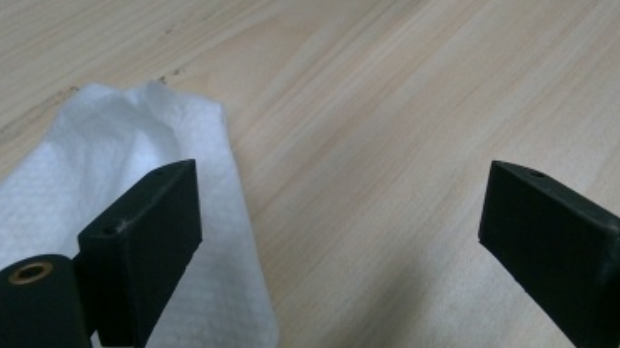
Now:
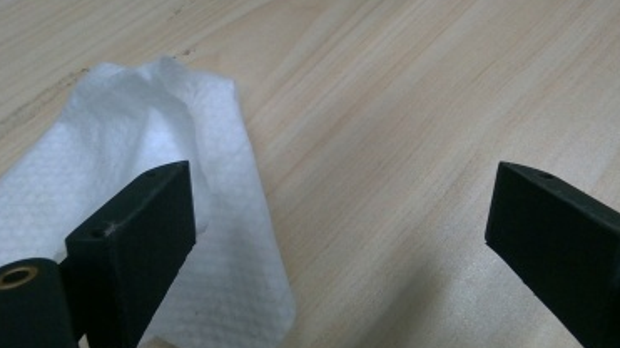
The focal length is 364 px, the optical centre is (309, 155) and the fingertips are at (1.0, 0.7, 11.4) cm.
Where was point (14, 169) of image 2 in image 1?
out of view
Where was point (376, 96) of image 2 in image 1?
[363, 118]
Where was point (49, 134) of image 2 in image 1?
[35, 154]
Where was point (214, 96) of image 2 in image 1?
[201, 119]
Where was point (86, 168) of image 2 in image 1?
[71, 188]
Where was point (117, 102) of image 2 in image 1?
[104, 124]
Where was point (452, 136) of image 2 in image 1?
[437, 160]
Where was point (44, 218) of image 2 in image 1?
[26, 239]
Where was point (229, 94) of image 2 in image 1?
[216, 117]
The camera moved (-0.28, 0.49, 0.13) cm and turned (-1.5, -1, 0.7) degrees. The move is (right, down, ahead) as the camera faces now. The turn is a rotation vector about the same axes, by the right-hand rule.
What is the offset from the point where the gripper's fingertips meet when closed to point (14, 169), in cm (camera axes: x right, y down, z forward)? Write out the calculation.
Match in image 1: out of view, so can't triangulate
Estimated depth ≈ 12.7 cm
Right of the camera = (x - centre x) * depth / focal length = (14 - 309) * 12.7 / 364 = -10.3 cm
Down from the camera = (y - centre y) * depth / focal length = (169 - 155) * 12.7 / 364 = 0.5 cm
From the fingertips = (right, down, depth) - fingertips = (-10.3, 0.5, 12.7) - (1.0, 0.7, 11.4) = (-11.3, -0.2, 1.3) cm
Between the fingers? no
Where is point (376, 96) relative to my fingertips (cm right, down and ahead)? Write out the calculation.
Match in image 1: (363, 118)
Lens distortion: small
Without the rotation = (363, 118) rotated by (1.5, 1, -0.7) degrees = (369, 108)
Parallax in y = 108 - 96 = 12 px
Pixels from centre = 108 - 155 = -47 px
Depth = (focal length * move down - pixels from centre * move ahead) / parallax = (364 * 0.49 - (-47) * 0.13) / 12 = (178.36 - (-6.11)) / 12 = 184.47 / 12 = 15.4 cm
Right of the camera = (x - centre x) * depth / focal length = (376 - 309) * 15.4 / 364 = 2.8 cm
Down from the camera = (y - centre y) * depth / focal length = (96 - 155) * 15.4 / 364 = -2.5 cm
From the fingertips = (right, down, depth) - fingertips = (2.8, -2.5, 15.4) - (1.0, 0.7, 11.4) = (1.8, -3.2, 4.0) cm
Between the fingers? no
